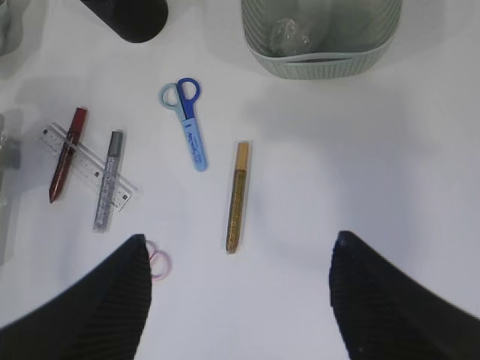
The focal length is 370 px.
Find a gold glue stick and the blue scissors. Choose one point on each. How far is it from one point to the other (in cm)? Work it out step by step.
Gold glue stick: pixel (234, 230), depth: about 42.6 cm
Blue scissors: pixel (184, 109), depth: about 47.1 cm
Difference in the image plane: about 16.1 cm
Depth difference = 47.1 - 42.6 = 4.5 cm
Distance = sqrt(difference in the image plane^2 + depth difference^2) = sqrt(16.1^2 + 4.5^2) = 16.7 cm
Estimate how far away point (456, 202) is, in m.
0.388
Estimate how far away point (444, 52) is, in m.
0.411
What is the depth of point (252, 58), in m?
0.462
